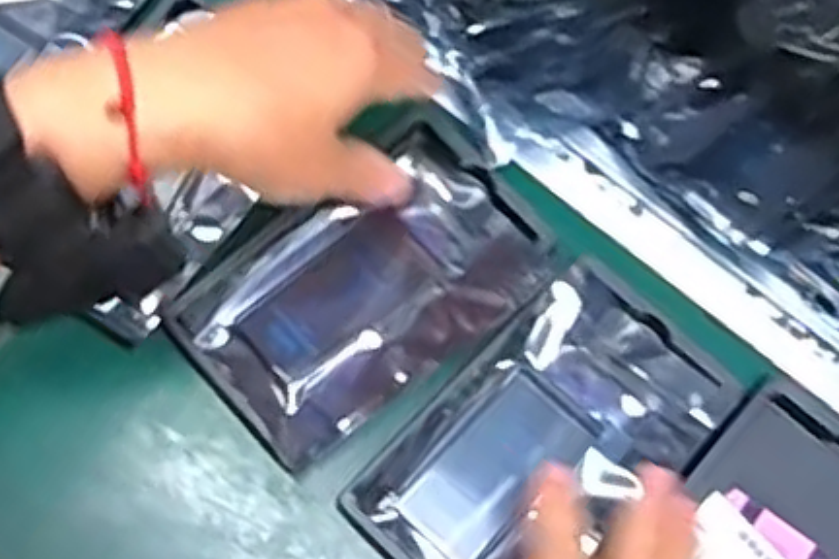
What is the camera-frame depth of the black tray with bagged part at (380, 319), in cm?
51.0
